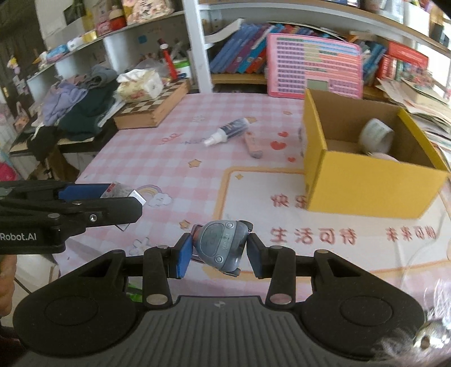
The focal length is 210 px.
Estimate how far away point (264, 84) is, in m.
0.681
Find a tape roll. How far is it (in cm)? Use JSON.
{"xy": [376, 135], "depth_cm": 31.4}
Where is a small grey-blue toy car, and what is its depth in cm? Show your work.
Location: (218, 246)
Opposite edges: (193, 232), (243, 249)
Size in the image = √((243 - 193)² + (249 - 232)²) = 53 px
Physical size ≈ 3.7 cm
Distance = focal length · physical size / size in the image = 210 · 3.7 / 53 = 14.7 cm
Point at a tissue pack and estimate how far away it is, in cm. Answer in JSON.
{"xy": [141, 86], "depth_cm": 52.6}
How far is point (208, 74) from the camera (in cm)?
62.7
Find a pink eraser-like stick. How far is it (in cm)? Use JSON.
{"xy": [254, 145], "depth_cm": 40.9}
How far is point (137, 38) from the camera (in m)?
0.792
